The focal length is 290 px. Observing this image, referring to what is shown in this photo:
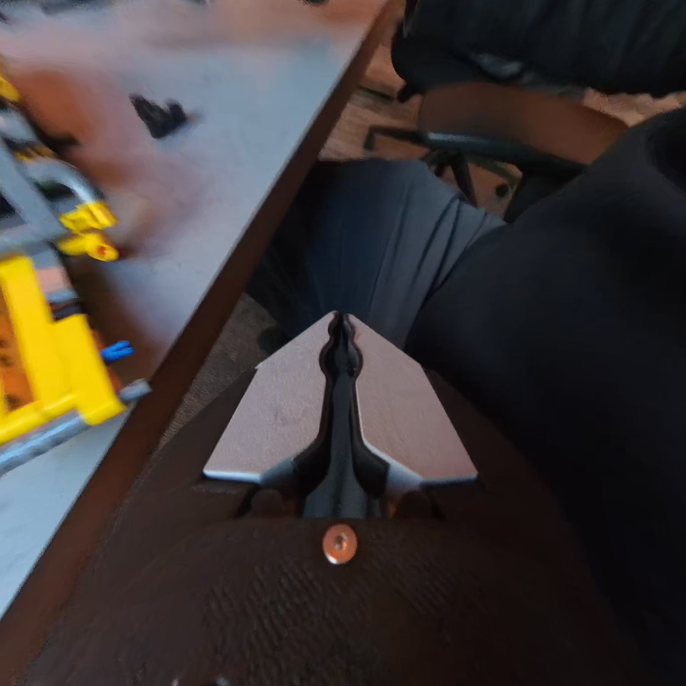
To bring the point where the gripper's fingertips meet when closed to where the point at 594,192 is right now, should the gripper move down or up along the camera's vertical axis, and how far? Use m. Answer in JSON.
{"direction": "up", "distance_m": 0.057}

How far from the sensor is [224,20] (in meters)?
0.211

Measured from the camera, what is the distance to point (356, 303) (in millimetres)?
241

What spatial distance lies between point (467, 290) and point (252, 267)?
120mm

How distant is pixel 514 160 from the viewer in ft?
0.895

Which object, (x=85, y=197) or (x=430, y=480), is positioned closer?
(x=430, y=480)

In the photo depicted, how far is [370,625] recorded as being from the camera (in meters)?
0.041

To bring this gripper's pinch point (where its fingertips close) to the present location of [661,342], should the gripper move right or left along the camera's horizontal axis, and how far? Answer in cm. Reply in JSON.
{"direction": "right", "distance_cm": 10.8}

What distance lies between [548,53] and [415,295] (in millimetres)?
194

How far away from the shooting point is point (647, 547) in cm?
8.6

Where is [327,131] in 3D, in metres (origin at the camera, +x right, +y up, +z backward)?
(-0.012, 0.154, -0.210)

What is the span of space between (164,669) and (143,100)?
0.723ft

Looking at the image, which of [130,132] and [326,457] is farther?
[130,132]

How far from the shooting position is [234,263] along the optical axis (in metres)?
0.137

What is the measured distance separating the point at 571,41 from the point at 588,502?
28.7cm

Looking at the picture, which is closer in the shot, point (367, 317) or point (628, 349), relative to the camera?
point (628, 349)

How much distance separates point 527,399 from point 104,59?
11.73 inches

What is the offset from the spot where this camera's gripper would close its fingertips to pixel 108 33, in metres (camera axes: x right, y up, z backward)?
(-0.151, 0.184, -0.033)

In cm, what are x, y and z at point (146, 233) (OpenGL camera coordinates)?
(-8.8, 4.9, -13.0)

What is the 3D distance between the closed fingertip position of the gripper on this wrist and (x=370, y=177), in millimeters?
184

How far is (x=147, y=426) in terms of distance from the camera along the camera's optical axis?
0.112 meters

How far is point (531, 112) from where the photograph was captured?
27.6 cm

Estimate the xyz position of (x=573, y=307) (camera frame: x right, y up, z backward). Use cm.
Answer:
(9.5, 1.5, -11.8)

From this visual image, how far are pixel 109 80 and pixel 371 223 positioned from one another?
0.188m

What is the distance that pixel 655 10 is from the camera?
0.567ft

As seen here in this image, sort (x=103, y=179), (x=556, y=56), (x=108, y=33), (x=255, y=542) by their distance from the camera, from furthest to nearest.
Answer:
(x=556, y=56) → (x=108, y=33) → (x=103, y=179) → (x=255, y=542)

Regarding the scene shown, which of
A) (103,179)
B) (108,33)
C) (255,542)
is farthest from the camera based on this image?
(108,33)
